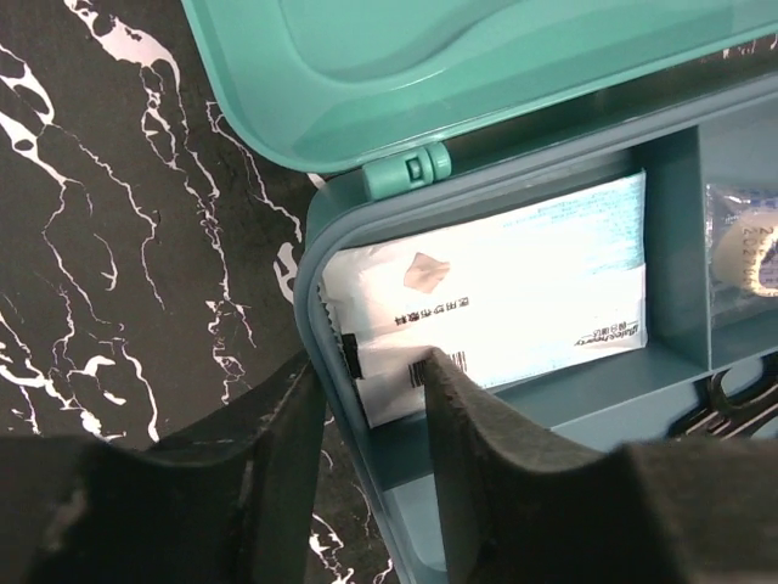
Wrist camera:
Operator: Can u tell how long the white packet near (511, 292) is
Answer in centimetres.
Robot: 9.4
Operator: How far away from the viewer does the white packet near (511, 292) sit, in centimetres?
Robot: 14.0
